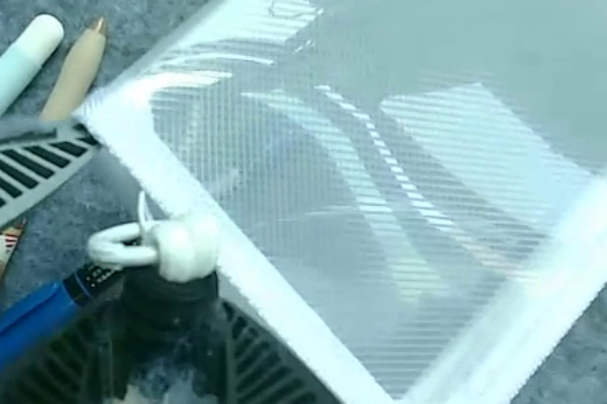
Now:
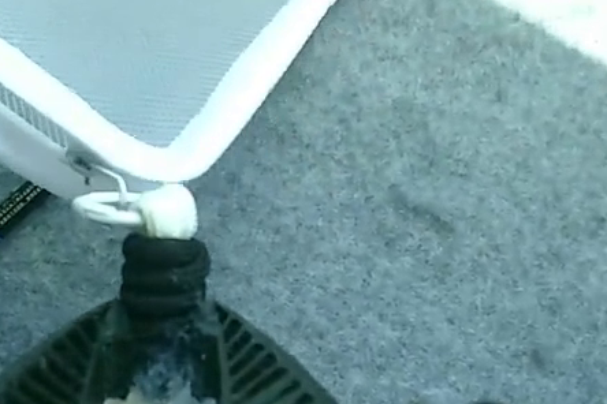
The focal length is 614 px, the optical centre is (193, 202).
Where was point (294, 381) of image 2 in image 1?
on the gripper
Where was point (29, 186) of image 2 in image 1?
hidden
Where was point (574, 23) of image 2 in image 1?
out of view
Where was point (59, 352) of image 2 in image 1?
on the gripper
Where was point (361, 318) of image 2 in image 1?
out of view
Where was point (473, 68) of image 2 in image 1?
out of view
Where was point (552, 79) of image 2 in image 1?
out of view
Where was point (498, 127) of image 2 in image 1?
out of view
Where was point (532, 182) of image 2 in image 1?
out of view
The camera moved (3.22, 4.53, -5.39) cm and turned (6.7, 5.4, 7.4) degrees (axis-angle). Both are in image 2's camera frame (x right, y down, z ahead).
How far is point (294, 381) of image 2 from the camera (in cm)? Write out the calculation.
Same point in image 1: it moves with the camera, so can't triangulate
Estimated depth ≈ 10.2 cm
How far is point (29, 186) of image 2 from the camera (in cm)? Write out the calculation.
Same point in image 1: hidden, so can't triangulate
Estimated depth ≈ 25.4 cm
